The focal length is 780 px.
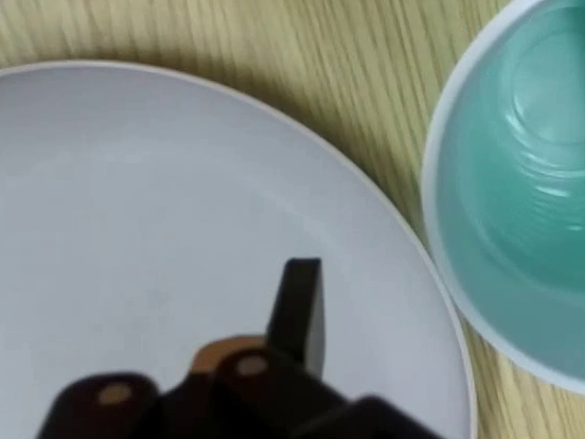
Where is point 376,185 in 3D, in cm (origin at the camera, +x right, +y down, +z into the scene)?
(3.0, -1.2, 27.3)

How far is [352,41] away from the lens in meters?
0.26

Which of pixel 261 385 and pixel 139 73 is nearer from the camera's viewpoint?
pixel 261 385

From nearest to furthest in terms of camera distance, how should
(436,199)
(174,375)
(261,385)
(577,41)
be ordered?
(261,385) < (436,199) < (577,41) < (174,375)

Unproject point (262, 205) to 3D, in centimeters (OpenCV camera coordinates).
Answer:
(-1.0, -0.5, 27.7)

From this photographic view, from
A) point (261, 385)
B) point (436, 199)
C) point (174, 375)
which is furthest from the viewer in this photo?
point (174, 375)

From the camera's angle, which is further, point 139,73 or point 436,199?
point 139,73

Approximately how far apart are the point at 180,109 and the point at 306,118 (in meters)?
0.04

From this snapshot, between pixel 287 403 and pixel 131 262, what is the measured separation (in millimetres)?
197

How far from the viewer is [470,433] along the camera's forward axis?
0.28 meters

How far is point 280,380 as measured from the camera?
4.48 inches

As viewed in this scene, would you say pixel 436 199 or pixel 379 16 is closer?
pixel 436 199

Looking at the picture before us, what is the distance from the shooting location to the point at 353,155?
272 mm

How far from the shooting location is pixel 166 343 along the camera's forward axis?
0.30 metres

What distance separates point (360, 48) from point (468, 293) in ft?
0.41

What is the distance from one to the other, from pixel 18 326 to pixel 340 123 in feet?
0.48

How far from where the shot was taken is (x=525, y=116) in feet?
0.83

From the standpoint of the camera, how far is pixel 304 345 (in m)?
0.13

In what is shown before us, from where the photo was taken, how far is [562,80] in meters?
0.25

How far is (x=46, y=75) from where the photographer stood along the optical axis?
27.9 centimetres

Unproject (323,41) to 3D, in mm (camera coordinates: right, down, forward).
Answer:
(11, -60, 263)

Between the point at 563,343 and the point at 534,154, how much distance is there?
101 millimetres
